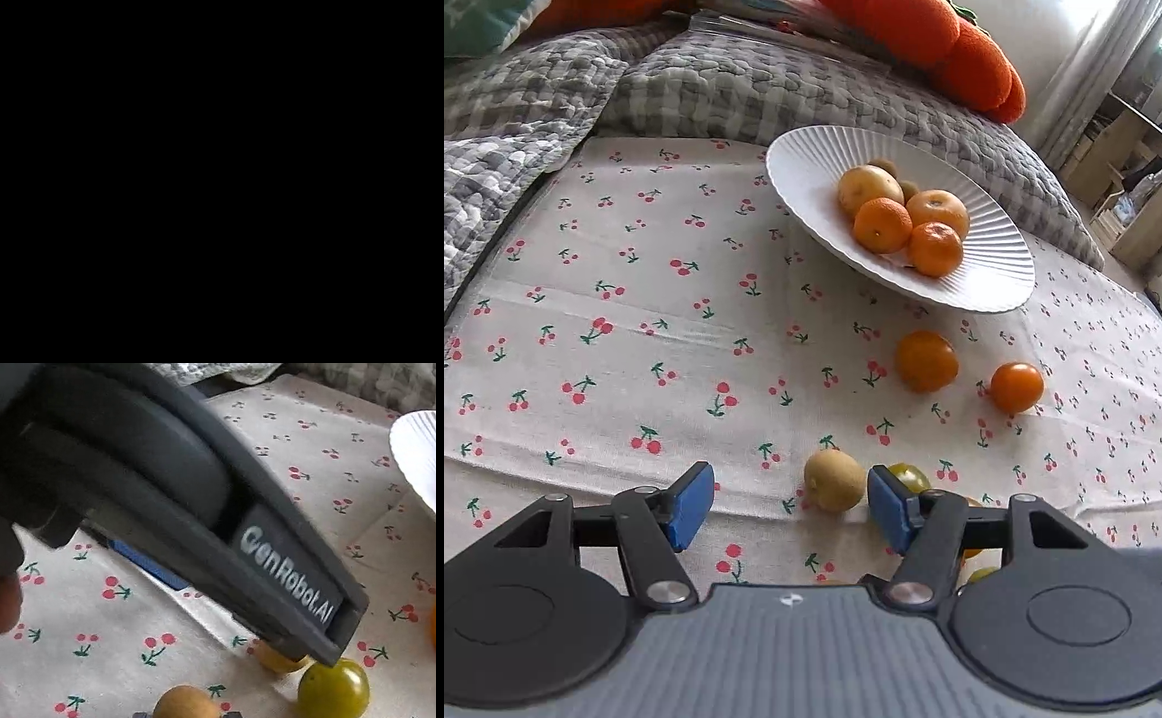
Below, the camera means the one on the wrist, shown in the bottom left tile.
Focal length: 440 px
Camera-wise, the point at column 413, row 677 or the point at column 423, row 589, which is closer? That's the point at column 413, row 677.
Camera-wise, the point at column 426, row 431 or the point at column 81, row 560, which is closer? That's the point at column 81, row 560.
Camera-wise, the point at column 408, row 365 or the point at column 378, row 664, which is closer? That's the point at column 378, row 664.
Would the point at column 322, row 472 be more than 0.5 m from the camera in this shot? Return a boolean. false
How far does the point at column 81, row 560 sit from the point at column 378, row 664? Close to 0.161 m.
